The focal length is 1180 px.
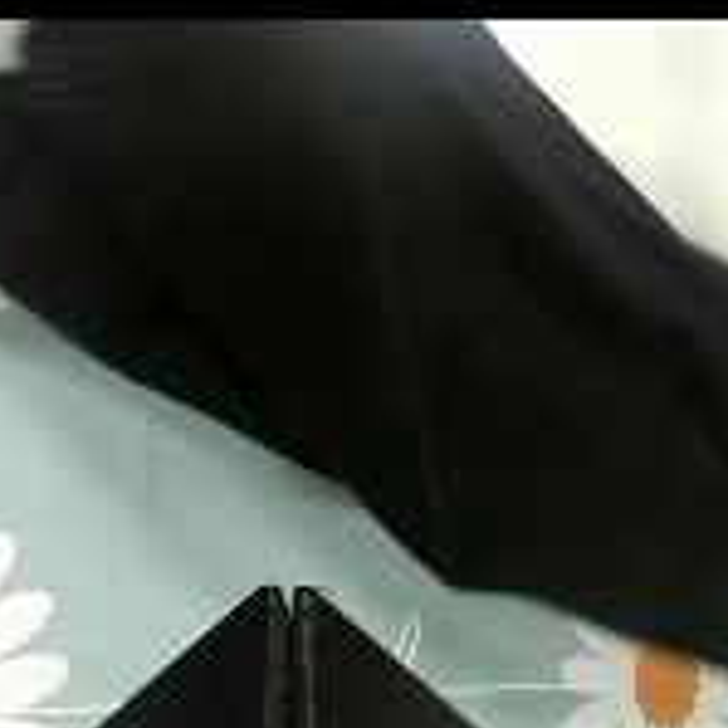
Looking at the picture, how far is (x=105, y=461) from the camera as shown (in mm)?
333

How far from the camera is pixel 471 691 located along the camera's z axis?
40.2 cm

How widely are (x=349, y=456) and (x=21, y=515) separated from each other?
4.17 inches

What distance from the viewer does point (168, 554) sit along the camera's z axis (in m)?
0.341

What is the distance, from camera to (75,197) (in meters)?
0.336

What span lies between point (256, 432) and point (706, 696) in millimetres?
233

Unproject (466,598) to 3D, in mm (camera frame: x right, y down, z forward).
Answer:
(36, 82, 407)

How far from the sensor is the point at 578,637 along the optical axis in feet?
1.429

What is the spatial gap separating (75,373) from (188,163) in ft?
0.228

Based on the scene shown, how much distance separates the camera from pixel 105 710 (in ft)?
1.051

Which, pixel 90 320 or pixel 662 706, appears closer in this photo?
pixel 90 320

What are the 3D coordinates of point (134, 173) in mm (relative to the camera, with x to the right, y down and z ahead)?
(-66, -55, 340)

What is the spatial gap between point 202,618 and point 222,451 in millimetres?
51

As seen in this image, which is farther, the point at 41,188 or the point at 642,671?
the point at 642,671

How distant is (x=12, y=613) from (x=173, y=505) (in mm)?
58

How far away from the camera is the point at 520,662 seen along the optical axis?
0.417m

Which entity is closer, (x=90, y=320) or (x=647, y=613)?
(x=90, y=320)

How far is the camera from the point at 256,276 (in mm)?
354

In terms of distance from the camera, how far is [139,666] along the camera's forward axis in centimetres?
32.9

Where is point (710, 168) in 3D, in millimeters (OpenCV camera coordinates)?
(149, -84, 520)

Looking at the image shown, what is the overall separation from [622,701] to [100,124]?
28.4 centimetres
